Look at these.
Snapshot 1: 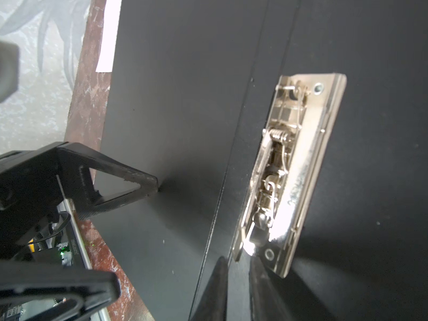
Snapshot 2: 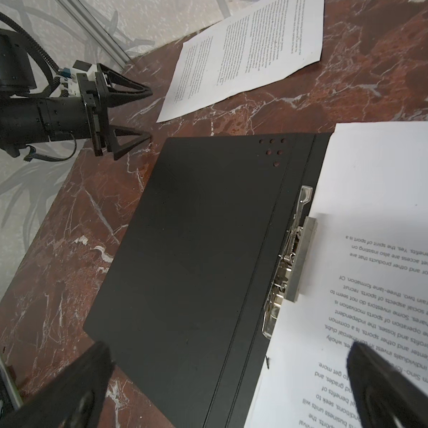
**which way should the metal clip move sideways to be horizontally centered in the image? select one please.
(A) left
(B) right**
(A)

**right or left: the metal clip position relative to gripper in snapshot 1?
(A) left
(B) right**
(B)

